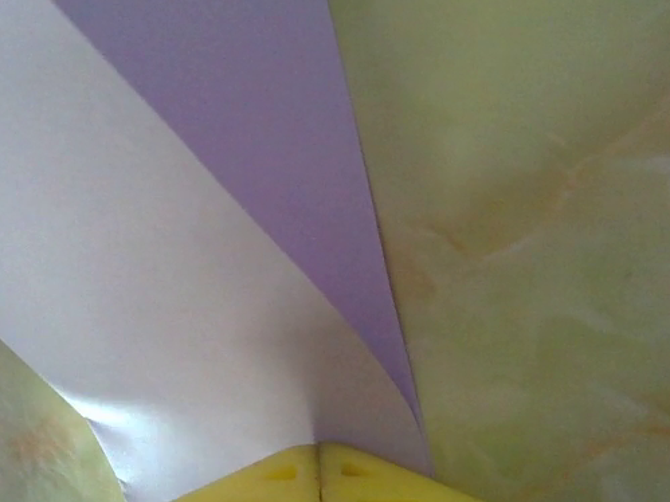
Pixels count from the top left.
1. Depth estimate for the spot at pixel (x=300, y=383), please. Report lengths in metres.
The camera is 0.088 metres from the spot at pixel (x=300, y=383).
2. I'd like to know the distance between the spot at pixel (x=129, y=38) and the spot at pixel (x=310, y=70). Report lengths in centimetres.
I'd say 3.6 centimetres.
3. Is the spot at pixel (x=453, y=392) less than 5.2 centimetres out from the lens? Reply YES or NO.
NO.
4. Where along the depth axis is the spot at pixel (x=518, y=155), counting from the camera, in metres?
Looks like 0.061 metres.
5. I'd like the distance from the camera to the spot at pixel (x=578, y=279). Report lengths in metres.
Its depth is about 0.061 metres.
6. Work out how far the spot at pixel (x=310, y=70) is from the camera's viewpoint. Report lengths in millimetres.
72 millimetres.
